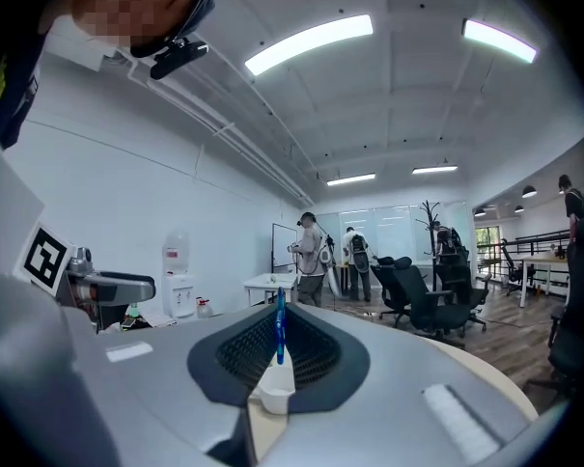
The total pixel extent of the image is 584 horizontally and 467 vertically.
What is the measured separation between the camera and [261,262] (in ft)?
9.556

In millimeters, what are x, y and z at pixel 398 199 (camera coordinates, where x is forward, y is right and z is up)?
(3828, 3217, 1031)

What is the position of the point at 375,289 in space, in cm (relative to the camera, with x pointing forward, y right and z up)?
(365.2, 233.3, -157.9)

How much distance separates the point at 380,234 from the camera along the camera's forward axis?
13.060 ft

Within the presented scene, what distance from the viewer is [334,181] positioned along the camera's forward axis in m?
3.442

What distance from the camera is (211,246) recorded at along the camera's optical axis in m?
1.929

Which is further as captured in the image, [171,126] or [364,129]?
[364,129]

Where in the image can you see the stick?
[279,331]

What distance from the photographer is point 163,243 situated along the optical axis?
132.5 centimetres

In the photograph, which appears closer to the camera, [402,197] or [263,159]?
[263,159]

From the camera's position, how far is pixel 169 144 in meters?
1.341

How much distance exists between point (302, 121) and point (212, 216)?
8.289 feet

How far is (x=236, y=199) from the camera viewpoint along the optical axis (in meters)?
2.445

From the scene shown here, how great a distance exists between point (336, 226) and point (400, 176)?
261.7 cm

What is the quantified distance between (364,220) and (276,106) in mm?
3749

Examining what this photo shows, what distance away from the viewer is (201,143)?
1770 mm

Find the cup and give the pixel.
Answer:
(275, 395)

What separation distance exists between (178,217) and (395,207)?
5.116 meters

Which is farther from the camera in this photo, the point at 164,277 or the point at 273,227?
the point at 273,227
